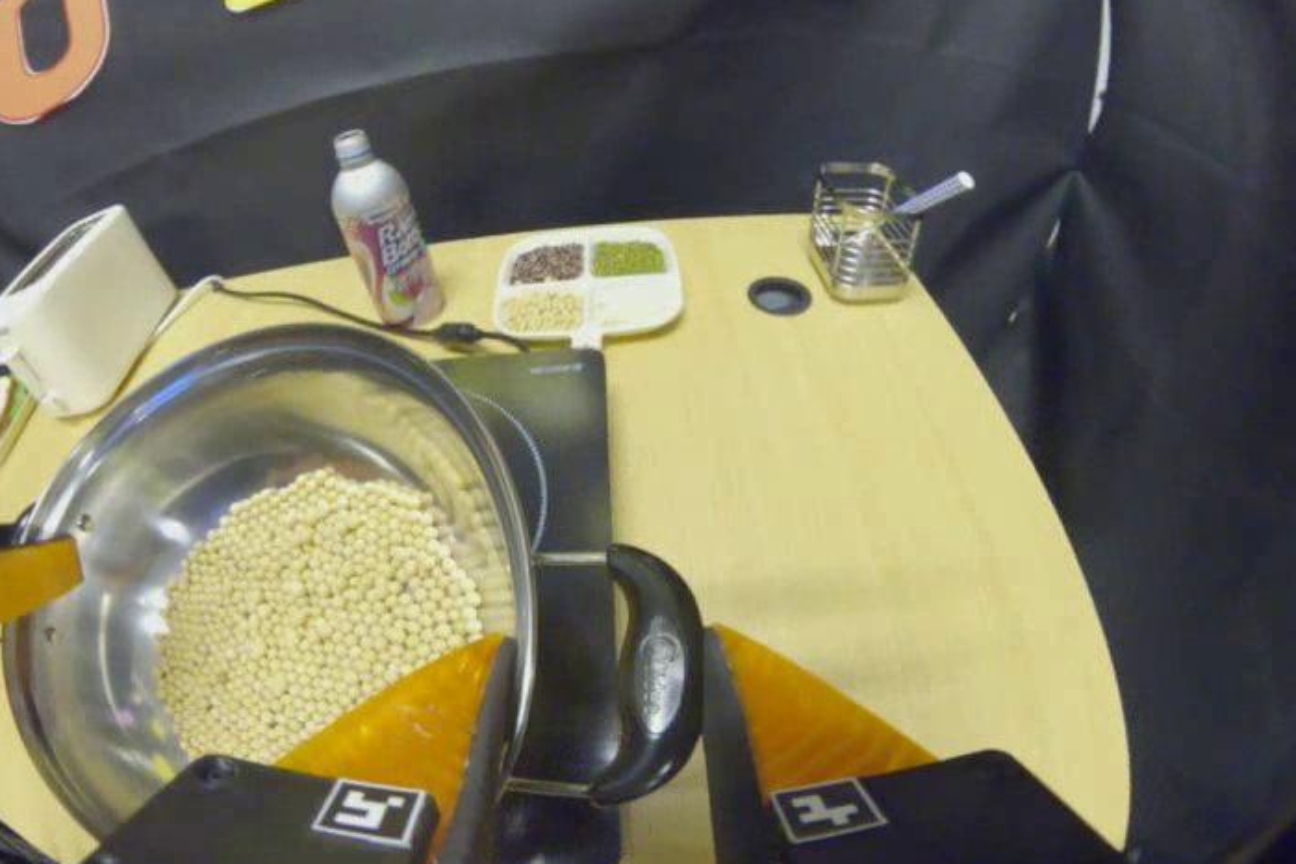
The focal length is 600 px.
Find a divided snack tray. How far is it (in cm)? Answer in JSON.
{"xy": [594, 306], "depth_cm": 46.4}
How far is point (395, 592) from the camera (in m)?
0.200
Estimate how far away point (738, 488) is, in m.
0.335
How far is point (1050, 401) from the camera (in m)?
0.671
